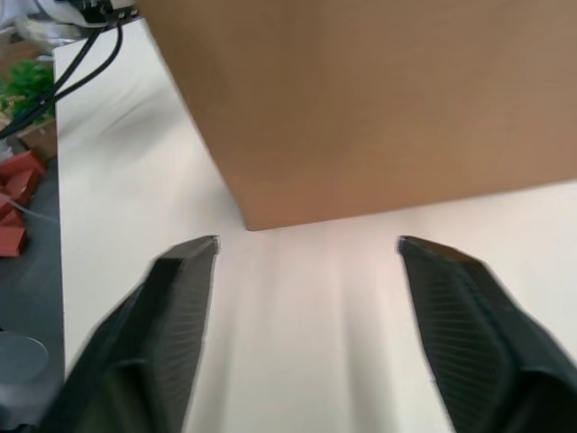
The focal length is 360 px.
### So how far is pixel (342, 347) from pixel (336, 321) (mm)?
About 14 mm.

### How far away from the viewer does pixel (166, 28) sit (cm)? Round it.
About 11 cm.

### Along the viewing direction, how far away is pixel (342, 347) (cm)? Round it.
About 17 cm.

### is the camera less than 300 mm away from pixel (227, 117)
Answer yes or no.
Yes.

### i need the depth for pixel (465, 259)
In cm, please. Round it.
About 8 cm.

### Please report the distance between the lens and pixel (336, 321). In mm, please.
About 177 mm.

